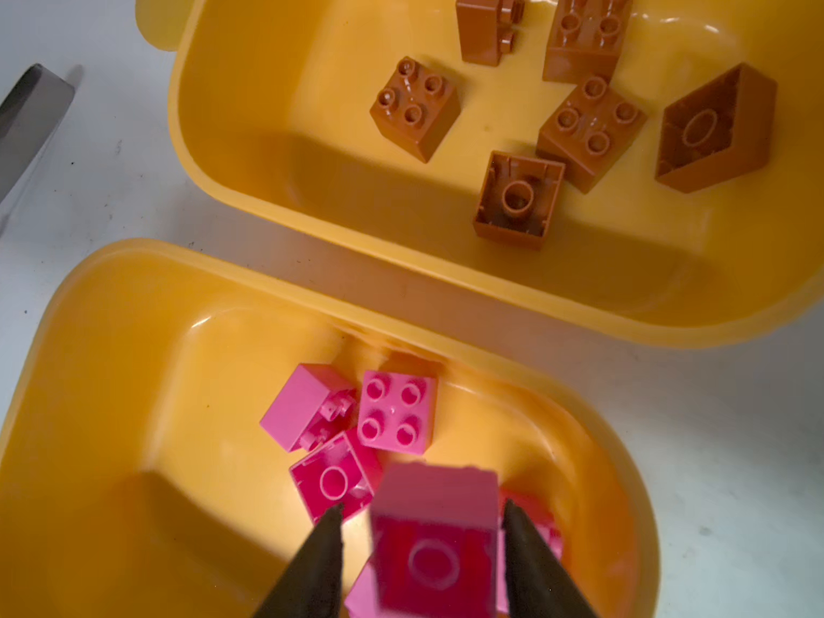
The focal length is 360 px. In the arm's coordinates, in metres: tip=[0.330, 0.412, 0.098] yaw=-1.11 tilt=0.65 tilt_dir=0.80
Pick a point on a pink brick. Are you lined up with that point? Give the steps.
Pink brick: at (434, 548)
Spot straight below the gripper: (424, 526)
Gap right in the picture ≈ 0.005 m
Gap up in the picture ≈ -0.001 m
Picture right, in the arm's axes = (cos(yaw), sin(yaw)) = (cos(-1.11), sin(-1.11)) = (0.445, -0.896)
Picture up, in the arm's axes = (-sin(yaw), cos(yaw)) = (0.896, 0.445)
Move = gap right × picture right + gap up × picture up = 0.005 × (0.445, -0.896) + (-0.001) × (0.896, 0.445) = (0.001, -0.005) m
Target = tip + move = (0.330, 0.412) + (0.001, -0.005) = (0.331, 0.407) m
Length of the move = √(0.001² + (-0.005)²) = 0.005 m
Lined up (within 0.02 m)? 0.005 < 0.02, so yes
